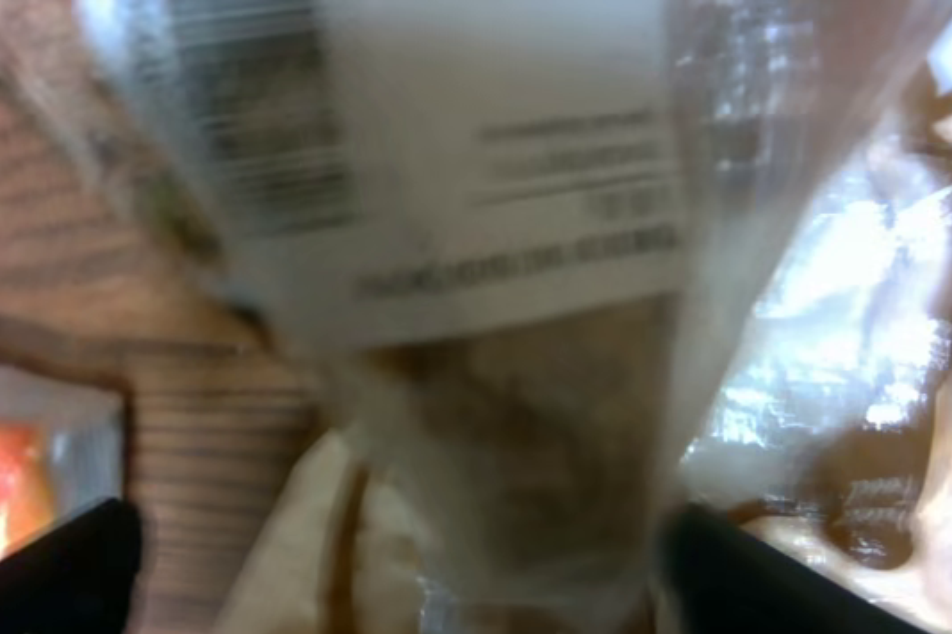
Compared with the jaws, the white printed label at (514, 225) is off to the right.
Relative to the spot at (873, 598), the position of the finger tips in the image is higher.
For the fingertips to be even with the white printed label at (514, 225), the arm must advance 1.4 centimeters.
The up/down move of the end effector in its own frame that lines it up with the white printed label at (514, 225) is 4.8 centimeters up.
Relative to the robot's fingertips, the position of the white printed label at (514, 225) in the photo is higher.
